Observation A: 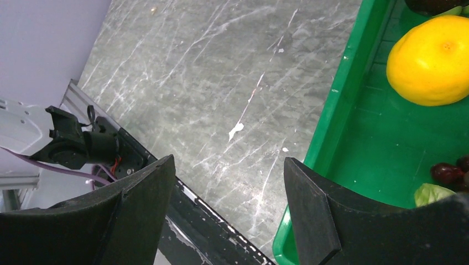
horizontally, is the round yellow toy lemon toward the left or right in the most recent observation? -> right
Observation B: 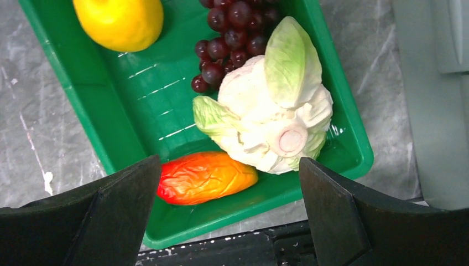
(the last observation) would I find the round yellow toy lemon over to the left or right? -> left
